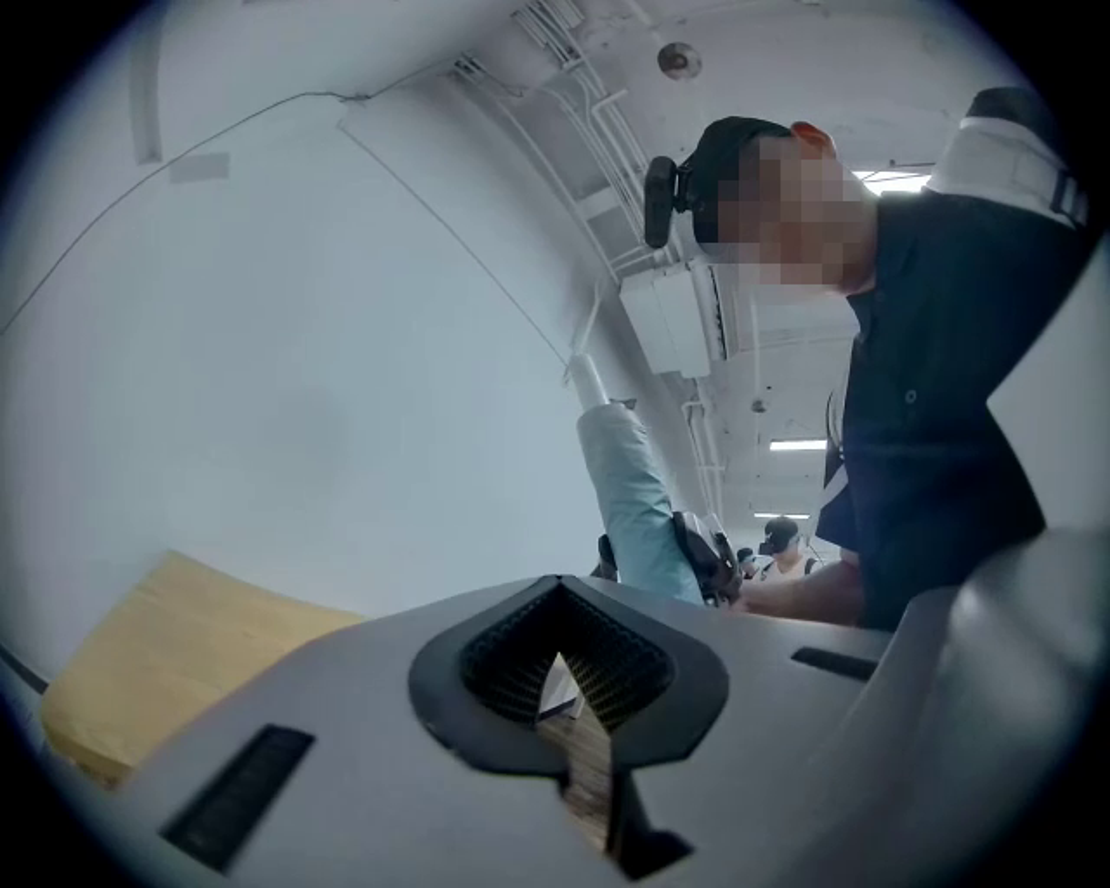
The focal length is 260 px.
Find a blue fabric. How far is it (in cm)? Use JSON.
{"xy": [633, 500], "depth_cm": 21.9}
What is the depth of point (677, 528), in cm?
20.3
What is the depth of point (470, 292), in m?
0.993
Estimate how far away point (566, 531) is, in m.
1.459
